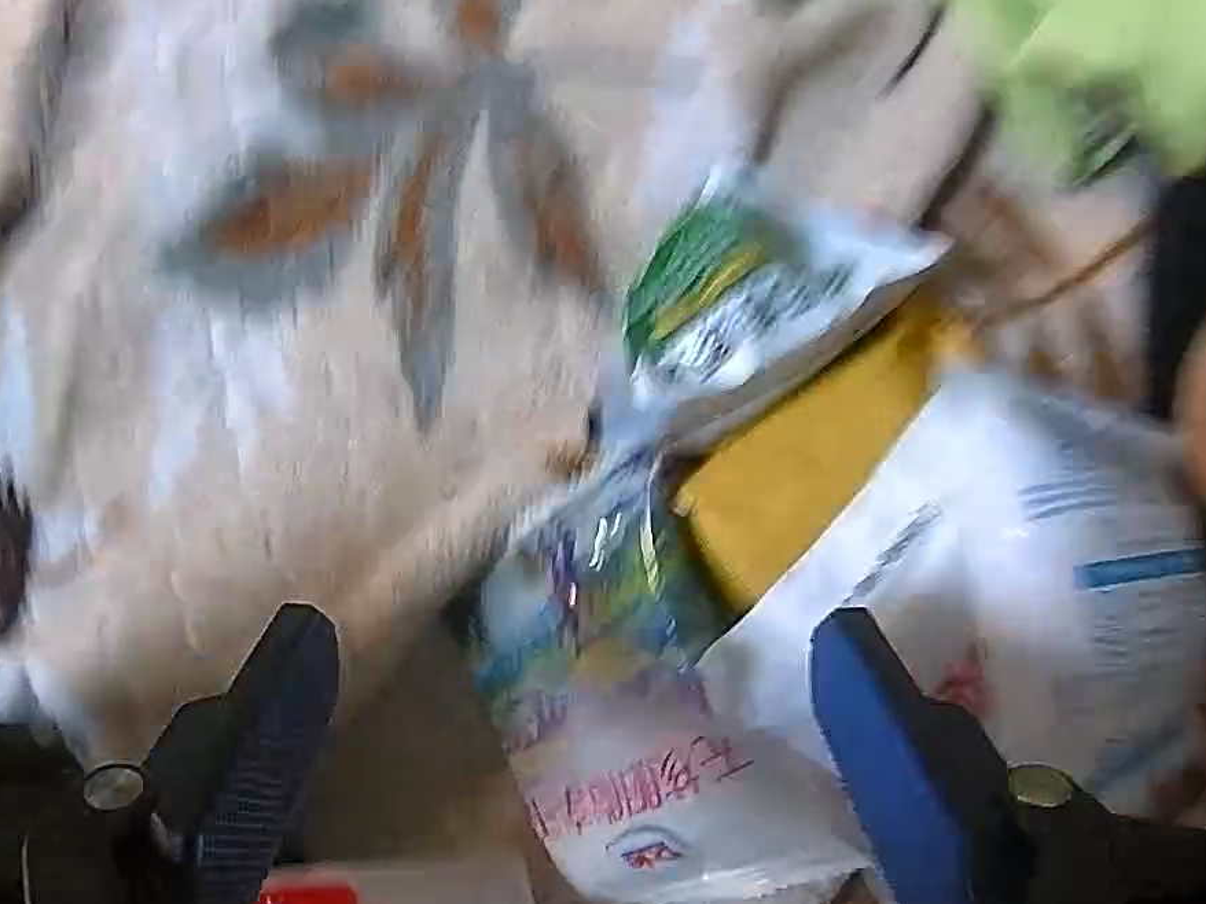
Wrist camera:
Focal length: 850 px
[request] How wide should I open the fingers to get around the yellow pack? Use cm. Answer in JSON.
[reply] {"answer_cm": 2.2}
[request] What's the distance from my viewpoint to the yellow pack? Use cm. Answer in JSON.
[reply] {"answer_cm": 14.8}
